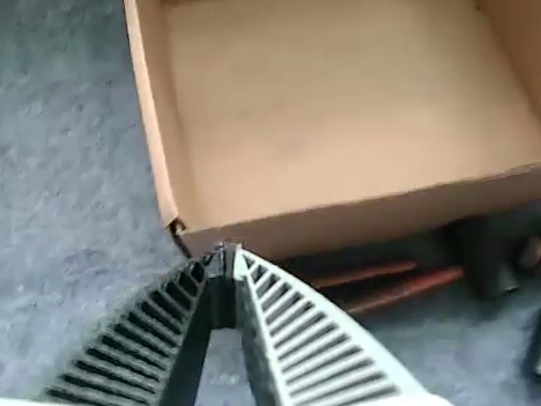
point column 480, row 30 camera distance:
25.6 centimeters
point column 399, row 253 camera distance:
21.9 centimeters
point column 491, row 353 camera distance:
21.0 centimeters
point column 509, row 189 camera distance:
19.2 centimeters
point column 391, row 393 camera distance:
8.5 centimeters
point column 412, row 285 camera distance:
20.9 centimeters
measured depth of point column 533, row 142:
23.5 centimeters
